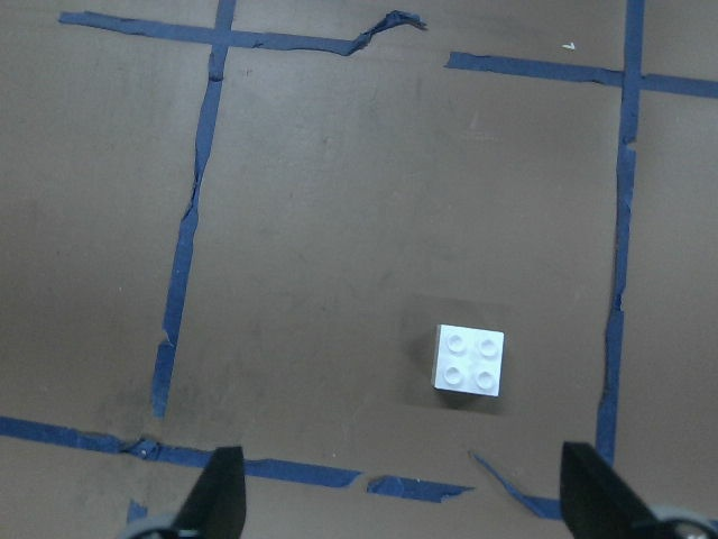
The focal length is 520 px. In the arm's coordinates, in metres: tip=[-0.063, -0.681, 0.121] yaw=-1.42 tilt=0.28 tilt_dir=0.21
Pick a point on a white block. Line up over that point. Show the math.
White block: pixel (467, 359)
Going straight down, the gripper lands at: (389, 416)
Gap right in the picture ≈ 0.039 m
Gap up in the picture ≈ 0.029 m
Picture right, in the arm's axes = (cos(yaw), sin(yaw)) = (cos(-1.42), sin(-1.42)) = (0.150, -0.989)
Picture up, in the arm's axes = (-sin(yaw), cos(yaw)) = (0.989, 0.150)
Move = gap right · picture right + gap up · picture up = 0.039 · (0.150, -0.989) + 0.029 · (0.989, 0.150) = (0.035, -0.034) m
Target = tip + move = (-0.063, -0.681) + (0.035, -0.034) = (-0.028, -0.715) m
Distance to move = √(0.035² + (-0.034)²) = 0.049 m
Lined up before the move (within 0.02 m)? 0.049 ≥ 0.02, so no
